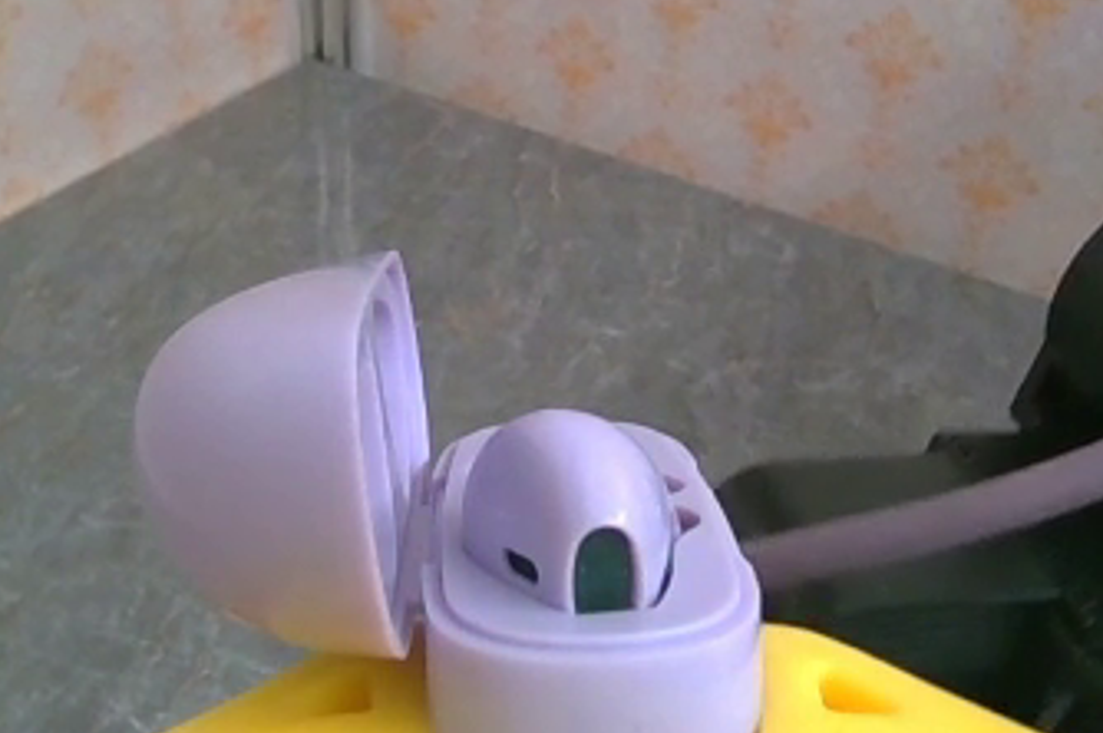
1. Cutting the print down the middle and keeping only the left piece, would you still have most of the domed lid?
yes
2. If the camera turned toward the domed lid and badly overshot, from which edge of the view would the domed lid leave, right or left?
right
